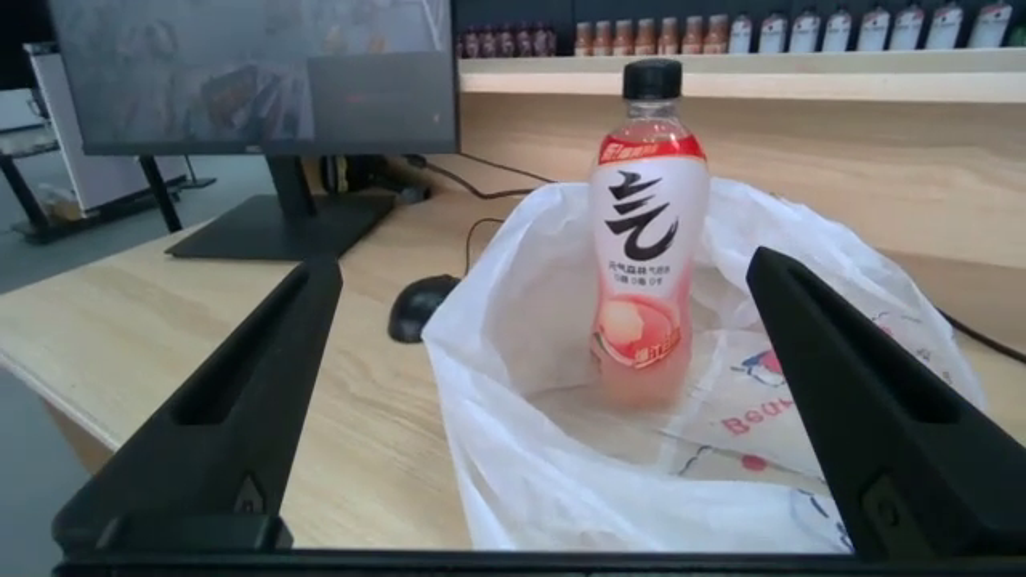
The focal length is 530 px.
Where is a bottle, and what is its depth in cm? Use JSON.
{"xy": [650, 175], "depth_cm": 26.7}
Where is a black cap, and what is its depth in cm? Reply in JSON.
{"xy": [653, 74], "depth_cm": 26.3}
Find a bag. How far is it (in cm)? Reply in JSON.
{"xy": [670, 505], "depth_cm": 24.3}
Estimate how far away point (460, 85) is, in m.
0.552
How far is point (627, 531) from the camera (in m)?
0.229
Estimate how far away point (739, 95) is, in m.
0.420
